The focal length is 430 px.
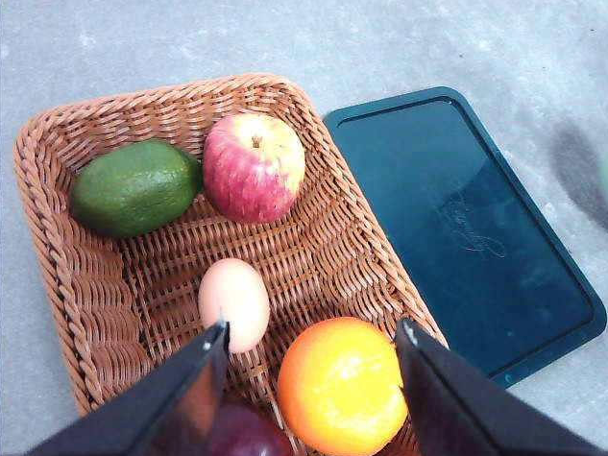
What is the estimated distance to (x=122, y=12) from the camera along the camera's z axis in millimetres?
420

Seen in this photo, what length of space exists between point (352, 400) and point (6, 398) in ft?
0.679

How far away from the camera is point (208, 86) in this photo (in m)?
0.318

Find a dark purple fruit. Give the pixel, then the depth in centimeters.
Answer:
[245, 435], 21.9 centimeters

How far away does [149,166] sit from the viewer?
280mm

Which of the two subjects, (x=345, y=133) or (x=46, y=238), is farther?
(x=345, y=133)

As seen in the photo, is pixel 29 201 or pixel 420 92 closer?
pixel 29 201

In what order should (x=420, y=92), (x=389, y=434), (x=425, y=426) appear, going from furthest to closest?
(x=420, y=92) > (x=389, y=434) > (x=425, y=426)

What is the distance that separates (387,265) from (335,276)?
47mm

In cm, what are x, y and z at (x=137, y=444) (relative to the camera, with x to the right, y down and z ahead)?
(-2.7, 3.6, 7.3)

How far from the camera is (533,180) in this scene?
1.408ft

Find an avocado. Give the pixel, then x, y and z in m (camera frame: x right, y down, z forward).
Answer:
(134, 186), at (-0.105, -0.026, 0.274)

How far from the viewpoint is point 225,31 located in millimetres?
437

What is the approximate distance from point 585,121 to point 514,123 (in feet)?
0.321

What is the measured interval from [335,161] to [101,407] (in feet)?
0.826

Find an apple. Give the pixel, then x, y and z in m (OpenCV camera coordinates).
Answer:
[254,168], at (-0.032, -0.038, 0.277)

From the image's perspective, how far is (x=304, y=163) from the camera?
301 millimetres

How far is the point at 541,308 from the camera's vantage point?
36.3cm

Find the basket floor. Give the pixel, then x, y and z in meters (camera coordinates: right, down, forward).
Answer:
(171, 276), at (-0.092, 0.034, 0.306)

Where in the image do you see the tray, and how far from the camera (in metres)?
(468, 239), 0.379 metres

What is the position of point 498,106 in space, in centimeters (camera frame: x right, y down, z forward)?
(21.0, -13.2, 46.9)

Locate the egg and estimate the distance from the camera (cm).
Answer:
[234,301], 26.6 cm

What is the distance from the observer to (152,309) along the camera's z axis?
29.3 centimetres
